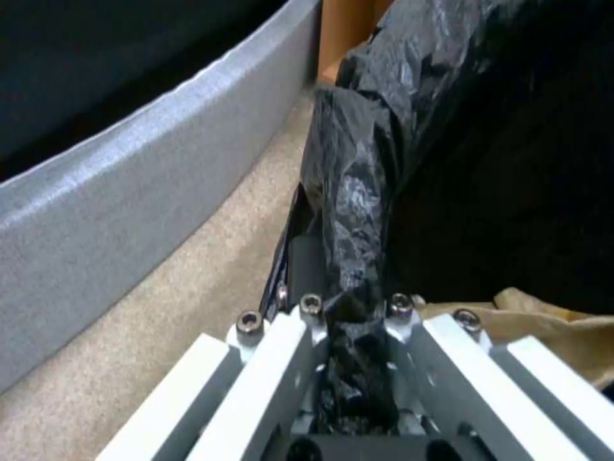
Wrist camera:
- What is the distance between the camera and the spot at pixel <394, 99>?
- I'd estimate 12.8 cm.
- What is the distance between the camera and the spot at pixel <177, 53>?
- I'd estimate 44.3 cm.
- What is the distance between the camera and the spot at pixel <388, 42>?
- I'd estimate 13.7 cm.
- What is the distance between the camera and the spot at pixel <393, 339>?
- I'd estimate 9.9 cm.
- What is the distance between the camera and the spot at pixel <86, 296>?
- I'd estimate 41.9 cm.
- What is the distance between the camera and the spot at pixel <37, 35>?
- I'd estimate 30.5 cm.
